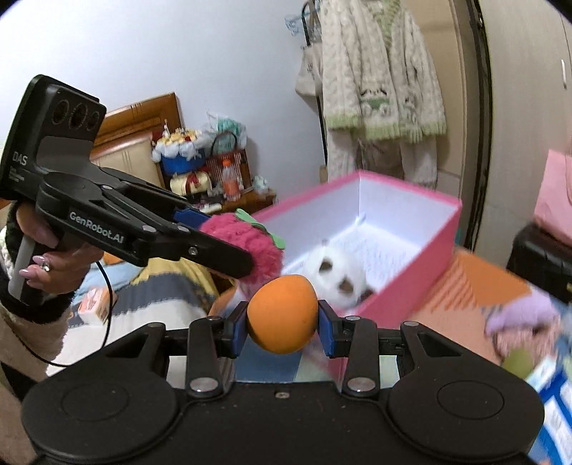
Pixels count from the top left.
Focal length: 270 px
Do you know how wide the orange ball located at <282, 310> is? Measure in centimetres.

3.4

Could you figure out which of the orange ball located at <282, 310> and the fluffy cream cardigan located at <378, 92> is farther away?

fluffy cream cardigan

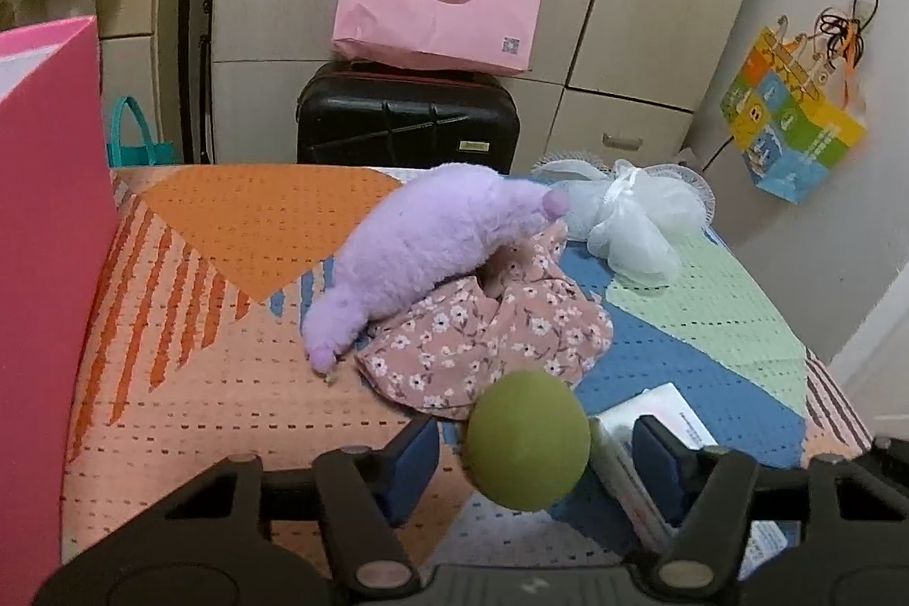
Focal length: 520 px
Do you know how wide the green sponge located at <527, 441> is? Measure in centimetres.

3.8

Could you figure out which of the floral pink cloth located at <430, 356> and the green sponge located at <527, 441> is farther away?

floral pink cloth

